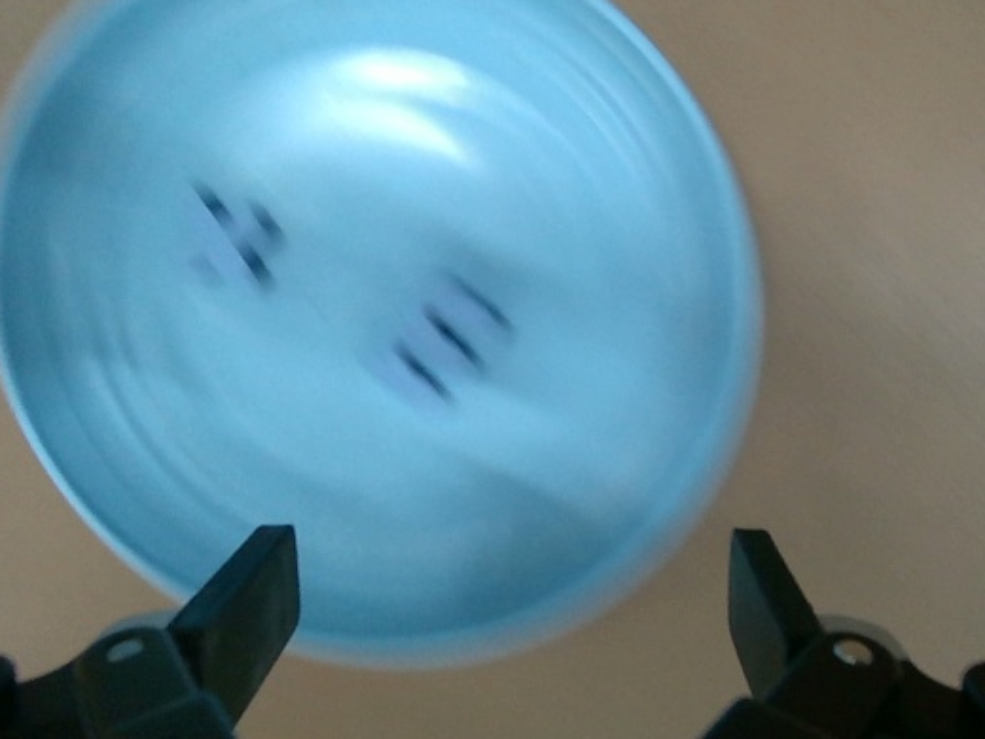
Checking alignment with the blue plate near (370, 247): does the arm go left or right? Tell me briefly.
Left, no doubt.
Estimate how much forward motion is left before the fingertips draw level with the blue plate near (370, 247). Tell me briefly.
About 1.8 inches along the axis.
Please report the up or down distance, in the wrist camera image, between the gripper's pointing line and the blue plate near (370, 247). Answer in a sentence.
Offset is 2.8 inches up.
